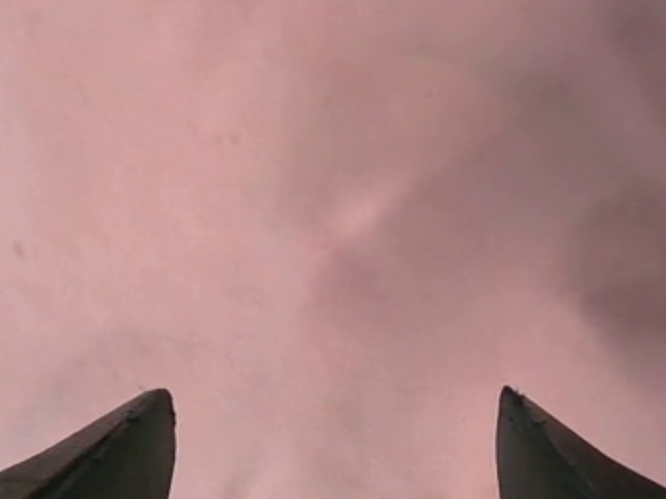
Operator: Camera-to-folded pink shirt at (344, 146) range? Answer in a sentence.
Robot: Its depth is about 17.7 centimeters.
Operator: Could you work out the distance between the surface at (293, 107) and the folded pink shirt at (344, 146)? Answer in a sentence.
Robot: It comes to 1.4 centimeters.
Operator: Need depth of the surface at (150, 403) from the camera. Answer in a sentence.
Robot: I'd estimate 13.9 centimeters.
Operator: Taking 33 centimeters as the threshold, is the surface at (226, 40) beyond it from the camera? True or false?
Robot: False.
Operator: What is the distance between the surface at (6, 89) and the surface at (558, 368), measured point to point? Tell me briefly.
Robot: 15.3 centimeters
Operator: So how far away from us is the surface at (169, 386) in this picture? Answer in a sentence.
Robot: It's 21.6 centimeters away.
